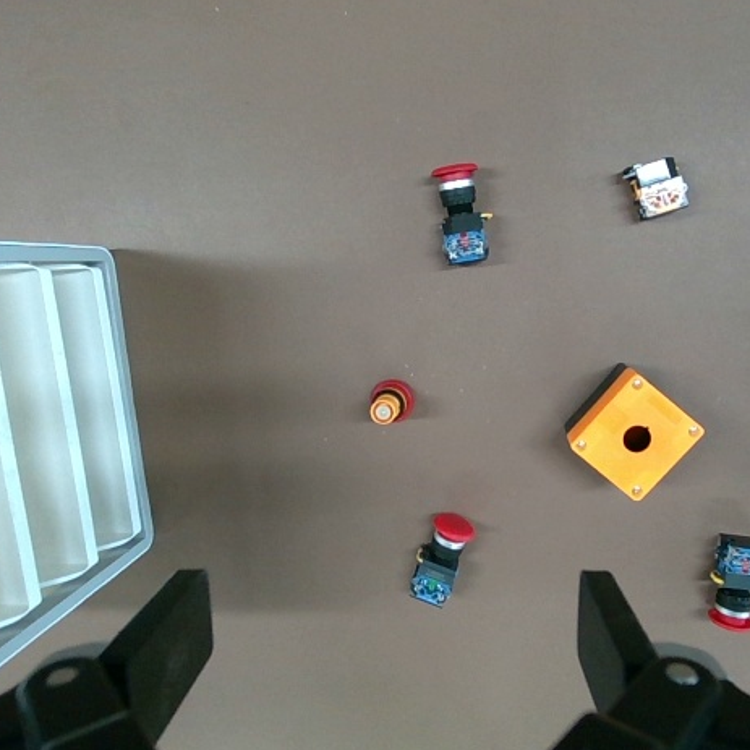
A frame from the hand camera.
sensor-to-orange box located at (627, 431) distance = 19 inches
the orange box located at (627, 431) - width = 3 inches
